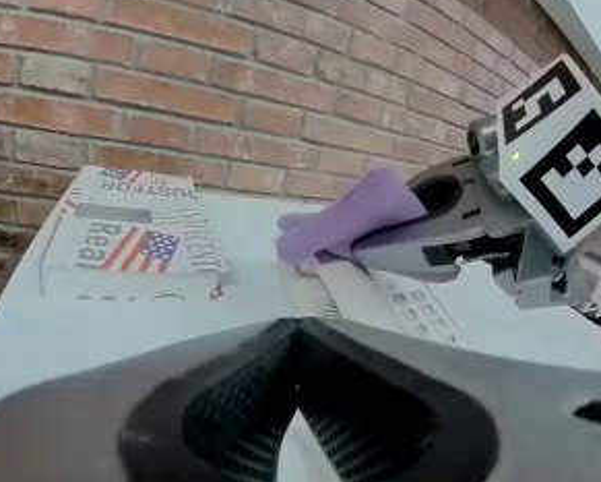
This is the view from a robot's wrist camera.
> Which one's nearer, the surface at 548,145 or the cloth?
the surface at 548,145
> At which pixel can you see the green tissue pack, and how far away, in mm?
I can't find the green tissue pack in this picture.
